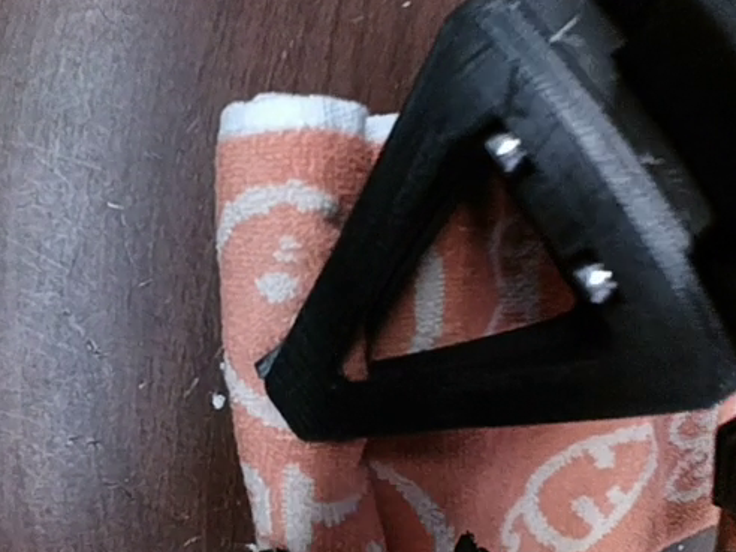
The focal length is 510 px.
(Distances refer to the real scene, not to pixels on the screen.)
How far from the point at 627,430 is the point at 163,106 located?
144mm

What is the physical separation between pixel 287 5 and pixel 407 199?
7.3cm

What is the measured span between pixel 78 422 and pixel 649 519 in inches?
6.31

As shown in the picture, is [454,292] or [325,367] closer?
[325,367]

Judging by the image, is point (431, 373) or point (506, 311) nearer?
point (431, 373)

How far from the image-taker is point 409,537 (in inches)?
4.12

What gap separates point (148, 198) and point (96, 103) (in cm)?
2.6

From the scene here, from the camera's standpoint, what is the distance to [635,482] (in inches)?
4.87

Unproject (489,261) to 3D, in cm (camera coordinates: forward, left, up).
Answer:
(11.3, -2.8, 0.4)

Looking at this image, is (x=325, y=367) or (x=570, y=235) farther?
(x=325, y=367)

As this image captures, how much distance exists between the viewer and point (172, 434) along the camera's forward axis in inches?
4.10

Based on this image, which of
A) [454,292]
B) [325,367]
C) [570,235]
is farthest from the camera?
[454,292]

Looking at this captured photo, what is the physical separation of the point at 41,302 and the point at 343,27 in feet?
0.317

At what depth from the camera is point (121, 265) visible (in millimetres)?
102

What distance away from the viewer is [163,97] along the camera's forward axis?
0.104m

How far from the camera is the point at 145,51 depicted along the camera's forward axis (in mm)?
103

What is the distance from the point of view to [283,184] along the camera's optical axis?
3.52 inches

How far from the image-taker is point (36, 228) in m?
0.096

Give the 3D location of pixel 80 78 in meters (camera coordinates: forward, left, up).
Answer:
(0.098, 0.066, 0.046)

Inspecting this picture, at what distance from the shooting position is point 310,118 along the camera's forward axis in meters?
0.089

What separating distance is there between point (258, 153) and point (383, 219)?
30 millimetres

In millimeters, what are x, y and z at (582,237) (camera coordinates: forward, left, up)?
(61, -28, 5)

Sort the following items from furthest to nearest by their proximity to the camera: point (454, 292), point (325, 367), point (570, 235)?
point (454, 292) → point (325, 367) → point (570, 235)
